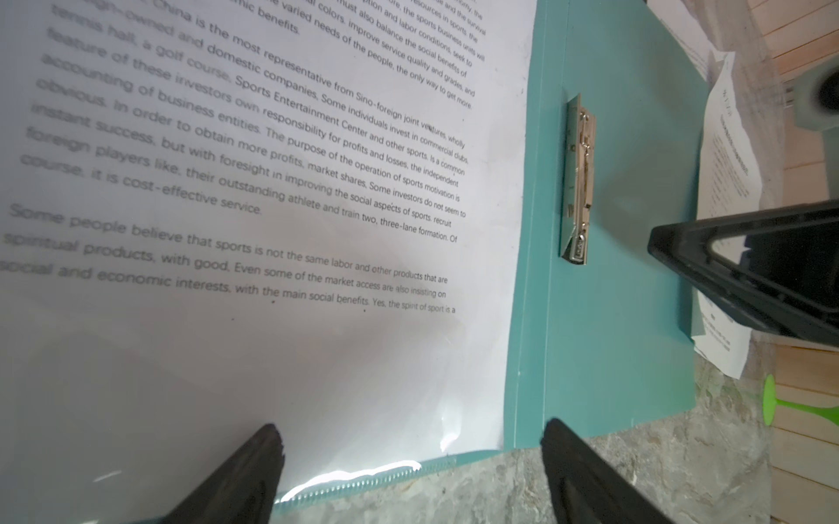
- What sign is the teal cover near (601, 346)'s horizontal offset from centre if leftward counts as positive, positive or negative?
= negative
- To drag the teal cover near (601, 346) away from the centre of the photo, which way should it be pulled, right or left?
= right
